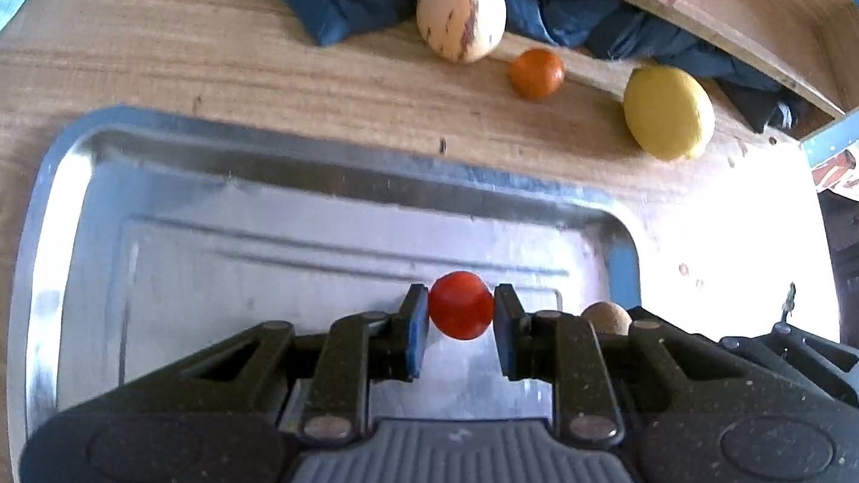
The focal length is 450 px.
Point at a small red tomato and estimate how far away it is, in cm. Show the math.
Location: (461, 302)
Edges: (461, 271), (461, 339)
Size in pixels = 339 - 271 = 68 px
Actual size ≈ 2.4 cm
Distance from the camera = focal length * actual size / size in pixels = 450 * 2.4 / 68 = 15.9 cm
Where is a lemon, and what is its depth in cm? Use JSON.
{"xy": [670, 118], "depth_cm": 24.3}
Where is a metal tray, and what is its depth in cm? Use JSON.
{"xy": [170, 233], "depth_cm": 16.2}
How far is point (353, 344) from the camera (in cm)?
8.6
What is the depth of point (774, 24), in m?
0.306
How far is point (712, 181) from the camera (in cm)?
29.8
